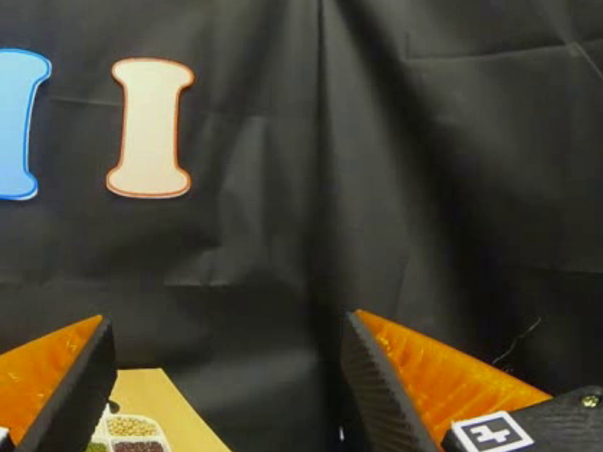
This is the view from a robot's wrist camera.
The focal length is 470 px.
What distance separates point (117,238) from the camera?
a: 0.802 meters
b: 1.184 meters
a

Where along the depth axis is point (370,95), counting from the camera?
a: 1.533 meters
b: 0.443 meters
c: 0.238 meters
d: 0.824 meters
d

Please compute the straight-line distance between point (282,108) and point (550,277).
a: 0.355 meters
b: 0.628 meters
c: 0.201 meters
b

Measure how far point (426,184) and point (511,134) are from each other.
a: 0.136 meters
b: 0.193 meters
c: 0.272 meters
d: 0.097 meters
b

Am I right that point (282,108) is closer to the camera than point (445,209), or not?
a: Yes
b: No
b

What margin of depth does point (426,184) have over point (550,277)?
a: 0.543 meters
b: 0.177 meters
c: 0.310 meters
b

